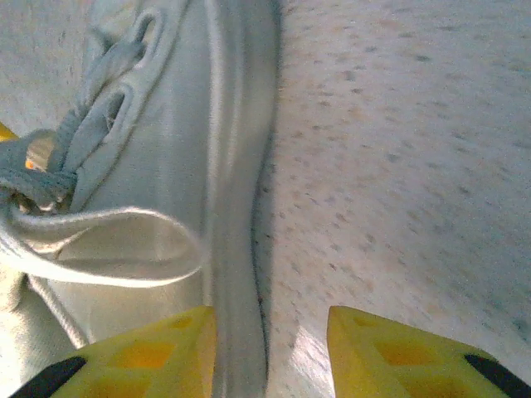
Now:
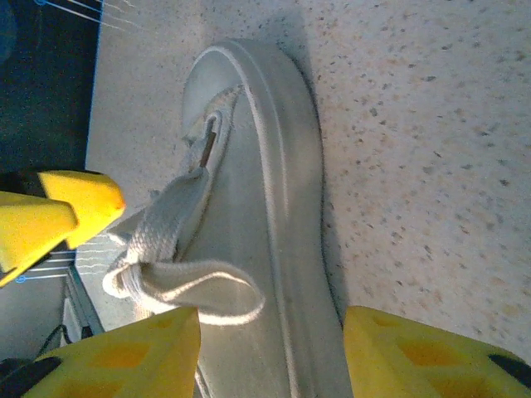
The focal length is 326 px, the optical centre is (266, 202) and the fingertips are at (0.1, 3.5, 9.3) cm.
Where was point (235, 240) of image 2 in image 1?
[162, 188]
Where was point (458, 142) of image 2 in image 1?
[431, 137]
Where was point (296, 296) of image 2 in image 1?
[223, 266]
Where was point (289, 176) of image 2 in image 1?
[240, 124]
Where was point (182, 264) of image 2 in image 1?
[84, 213]
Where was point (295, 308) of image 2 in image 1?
[221, 281]
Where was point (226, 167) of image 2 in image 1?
[162, 94]
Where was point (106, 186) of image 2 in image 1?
out of view
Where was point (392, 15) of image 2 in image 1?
out of view
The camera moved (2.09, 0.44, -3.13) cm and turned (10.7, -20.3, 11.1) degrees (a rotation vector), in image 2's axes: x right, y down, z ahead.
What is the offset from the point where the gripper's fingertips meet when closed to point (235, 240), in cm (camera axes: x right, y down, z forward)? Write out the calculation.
In image 1: (162, 188)
Lens distortion: small
Without the rotation = (162, 188) rotated by (-10.7, 20.3, -11.1) degrees = (285, 257)
Parallax in x = 285 - 235 = 50 px
Pixels from centre = 285 - 266 = 19 px
Depth = (focal length × move right - pixels from centre × move ahead) / parallax = (326 × 2.09 - 19 × (-3.13)) / 50 = (681.34 - (-59.47)) / 50 = 740.81 / 50 = 14.8 cm
Right of the camera = (x - centre x) × depth / focal length = (235 - 266) × 14.8 / 326 = -1.4 cm
Down from the camera = (y - centre y) × depth / focal length = (240 - 202) × 14.8 / 326 = 1.7 cm
Offset = (right, down, depth) - fingertips = (-1.4, 1.7, 14.8) - (0.1, 3.5, 9.3) = (-1.5, -1.8, 5.5) cm
Between the fingers? no
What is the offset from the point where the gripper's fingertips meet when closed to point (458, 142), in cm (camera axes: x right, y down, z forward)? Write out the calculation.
In image 1: (431, 137)
Lens distortion: small
Without the rotation = (431, 137) rotated by (-10.7, 20.3, -11.1) degrees = (590, 138)
Parallax in x = 590 - 458 = 132 px
Pixels from centre = 590 - 266 = 324 px
Depth = (focal length × move right - pixels from centre × move ahead) / parallax = (326 × 2.09 - 324 × (-3.13)) / 132 = (681.34 - (-1014.12)) / 132 = 1695.46 / 132 = 12.8 cm
Right of the camera = (x - centre x) × depth / focal length = (458 - 266) × 12.8 / 326 = 7.5 cm
Down from the camera = (y - centre y) × depth / focal length = (142 - 202) × 12.8 / 326 = -2.4 cm
Offset = (right, down, depth) - fingertips = (7.5, -2.4, 12.8) - (0.1, 3.5, 9.3) = (7.4, -5.9, 3.5) cm
Between the fingers? no
